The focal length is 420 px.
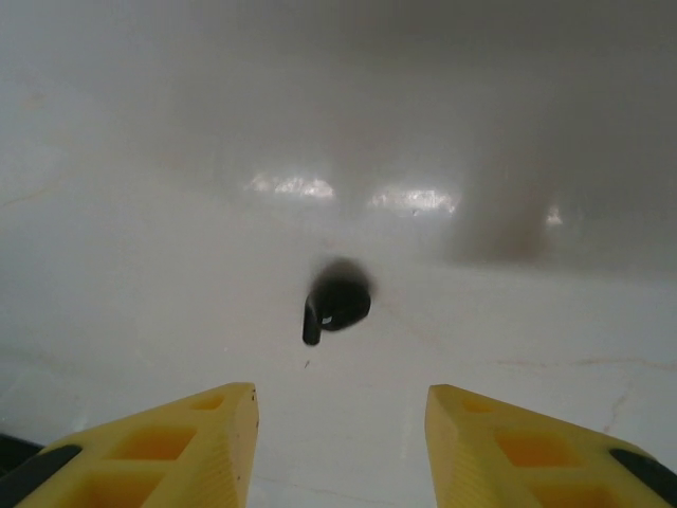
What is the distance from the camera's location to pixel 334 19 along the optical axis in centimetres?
7.7

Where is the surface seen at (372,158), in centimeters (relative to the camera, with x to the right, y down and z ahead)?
(0.8, -2.1, 9.3)

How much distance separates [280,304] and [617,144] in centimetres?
9.8

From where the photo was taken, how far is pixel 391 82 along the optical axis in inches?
3.21

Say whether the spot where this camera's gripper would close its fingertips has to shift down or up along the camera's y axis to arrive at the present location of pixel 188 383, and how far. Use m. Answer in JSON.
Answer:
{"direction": "down", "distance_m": 0.026}

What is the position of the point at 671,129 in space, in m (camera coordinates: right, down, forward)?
(0.060, -0.022, 0.074)

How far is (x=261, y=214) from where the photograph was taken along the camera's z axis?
11.2cm

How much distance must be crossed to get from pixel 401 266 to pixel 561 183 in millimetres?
43

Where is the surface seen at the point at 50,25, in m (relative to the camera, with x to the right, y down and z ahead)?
(-0.065, -0.052, 0.093)

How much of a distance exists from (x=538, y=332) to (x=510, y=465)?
0.062 meters

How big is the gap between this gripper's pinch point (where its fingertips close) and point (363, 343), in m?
0.043

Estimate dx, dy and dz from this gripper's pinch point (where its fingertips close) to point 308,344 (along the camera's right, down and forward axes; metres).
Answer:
(-0.010, -0.004, 0.041)

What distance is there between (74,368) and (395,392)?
17.2 centimetres

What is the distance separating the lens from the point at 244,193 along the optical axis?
109mm

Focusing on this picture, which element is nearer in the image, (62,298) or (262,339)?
(262,339)

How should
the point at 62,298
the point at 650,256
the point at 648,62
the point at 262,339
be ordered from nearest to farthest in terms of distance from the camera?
the point at 648,62 < the point at 650,256 < the point at 262,339 < the point at 62,298

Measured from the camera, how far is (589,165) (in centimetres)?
8.1

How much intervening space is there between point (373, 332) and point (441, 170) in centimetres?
6.0

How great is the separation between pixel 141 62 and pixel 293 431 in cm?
16.1

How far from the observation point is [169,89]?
95mm

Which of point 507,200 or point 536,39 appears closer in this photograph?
point 536,39

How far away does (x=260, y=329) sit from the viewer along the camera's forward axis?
0.481ft

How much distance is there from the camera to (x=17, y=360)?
9.00 inches

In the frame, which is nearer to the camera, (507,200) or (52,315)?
(507,200)

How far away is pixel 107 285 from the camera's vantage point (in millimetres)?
155

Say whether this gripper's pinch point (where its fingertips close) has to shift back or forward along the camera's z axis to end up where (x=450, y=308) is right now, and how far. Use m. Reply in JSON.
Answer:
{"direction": "forward", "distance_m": 0.022}

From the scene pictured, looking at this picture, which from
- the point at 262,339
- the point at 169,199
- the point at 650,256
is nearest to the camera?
the point at 650,256
